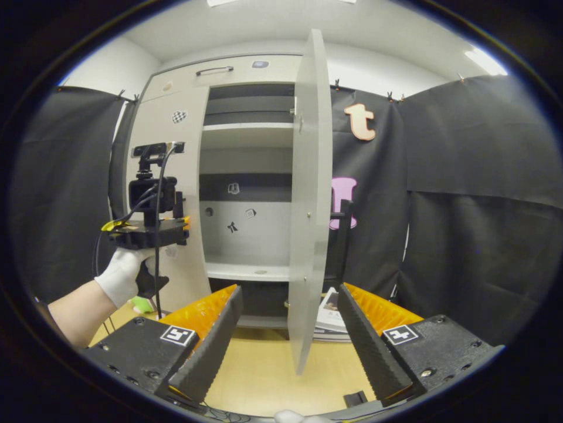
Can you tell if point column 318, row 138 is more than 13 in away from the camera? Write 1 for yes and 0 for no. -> 0
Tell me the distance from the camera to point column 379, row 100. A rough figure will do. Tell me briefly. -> That's 36 in.
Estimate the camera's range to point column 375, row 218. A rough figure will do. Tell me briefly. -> Point column 375, row 218 sits about 39 in away.
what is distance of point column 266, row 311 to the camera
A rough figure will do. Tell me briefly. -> 26 in or so.
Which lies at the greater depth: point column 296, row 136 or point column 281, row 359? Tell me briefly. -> Looks like point column 281, row 359.
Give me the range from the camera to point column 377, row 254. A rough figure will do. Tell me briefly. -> I'd say 41 in.
